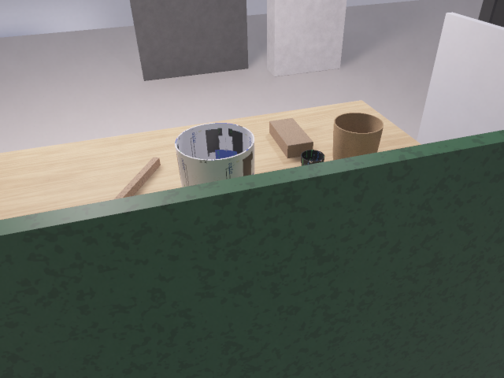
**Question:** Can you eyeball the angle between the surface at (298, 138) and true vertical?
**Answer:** Approx. 90 degrees

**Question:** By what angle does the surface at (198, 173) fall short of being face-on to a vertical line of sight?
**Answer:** Approx. 89 degrees

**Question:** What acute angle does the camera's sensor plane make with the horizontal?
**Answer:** Approx. 55 degrees

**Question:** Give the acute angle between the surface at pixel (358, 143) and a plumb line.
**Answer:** Approx. 3 degrees

